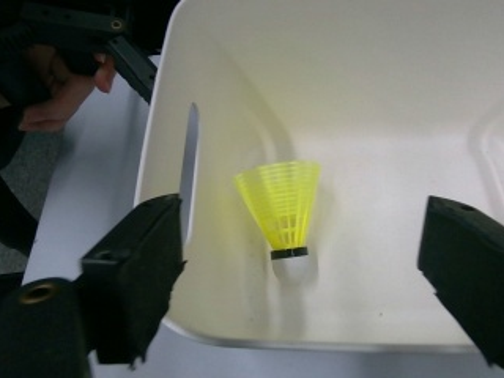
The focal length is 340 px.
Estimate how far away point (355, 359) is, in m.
0.23
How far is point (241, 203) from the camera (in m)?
0.25
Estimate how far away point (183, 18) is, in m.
0.18
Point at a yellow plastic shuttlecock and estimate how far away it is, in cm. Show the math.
Location: (285, 208)
Edge pixels: (275, 165), (289, 248)
Size in pixels = √((289 - 275)² + (248 - 165)²) = 84 px
True size ≈ 5.8 cm
Distance from the camera = focal length · true size / size in pixels = 340 · 5.8 / 84 = 23.5 cm
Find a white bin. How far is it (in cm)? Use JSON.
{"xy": [374, 77], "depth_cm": 25.2}
